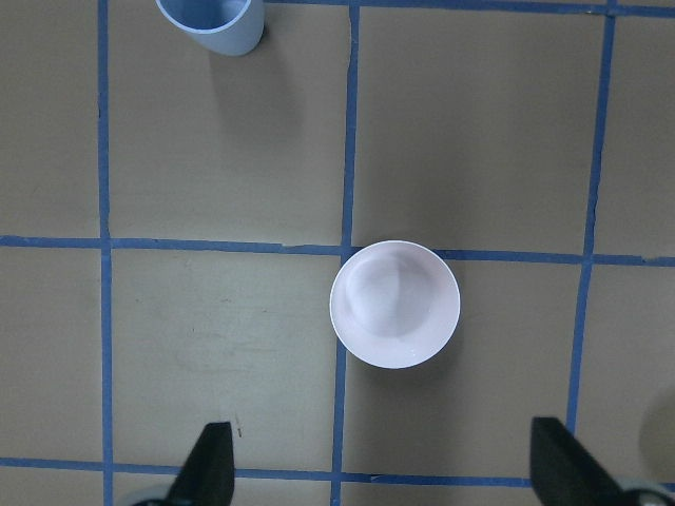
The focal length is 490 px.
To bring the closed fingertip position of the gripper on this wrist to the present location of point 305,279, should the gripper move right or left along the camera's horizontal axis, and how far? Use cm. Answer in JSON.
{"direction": "left", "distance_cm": 4.7}

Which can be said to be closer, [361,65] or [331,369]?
[361,65]

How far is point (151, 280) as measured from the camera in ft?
1.612

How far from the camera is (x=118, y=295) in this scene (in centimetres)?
49.3

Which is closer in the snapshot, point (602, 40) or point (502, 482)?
point (602, 40)

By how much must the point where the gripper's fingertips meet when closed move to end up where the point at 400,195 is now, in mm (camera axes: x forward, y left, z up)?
(321, -46, 116)

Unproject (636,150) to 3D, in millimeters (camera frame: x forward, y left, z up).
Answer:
(474, -287, 102)

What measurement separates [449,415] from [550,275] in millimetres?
175

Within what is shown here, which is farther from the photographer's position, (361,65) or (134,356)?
(134,356)

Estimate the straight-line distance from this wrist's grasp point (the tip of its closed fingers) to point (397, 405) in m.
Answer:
0.359

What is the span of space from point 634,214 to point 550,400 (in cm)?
20.4

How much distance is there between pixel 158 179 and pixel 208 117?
7.8cm

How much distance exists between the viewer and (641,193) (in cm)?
47.8

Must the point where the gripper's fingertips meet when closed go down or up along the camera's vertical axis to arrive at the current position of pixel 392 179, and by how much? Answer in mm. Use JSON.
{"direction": "up", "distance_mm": 131}

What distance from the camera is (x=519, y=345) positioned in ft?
1.624

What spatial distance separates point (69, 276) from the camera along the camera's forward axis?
19.34 inches

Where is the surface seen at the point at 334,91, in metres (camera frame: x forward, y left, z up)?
(0.471, 0.005, 0.158)

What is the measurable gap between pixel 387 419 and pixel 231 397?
16.2 centimetres

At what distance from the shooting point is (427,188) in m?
0.480

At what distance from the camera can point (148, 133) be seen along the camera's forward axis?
476 mm

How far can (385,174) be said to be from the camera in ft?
1.570

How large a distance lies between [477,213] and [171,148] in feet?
1.005

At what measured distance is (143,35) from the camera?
0.466 metres

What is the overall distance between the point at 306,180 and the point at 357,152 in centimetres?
5.7

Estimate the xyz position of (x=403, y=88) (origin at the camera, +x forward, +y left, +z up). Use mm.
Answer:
(470, -61, 160)
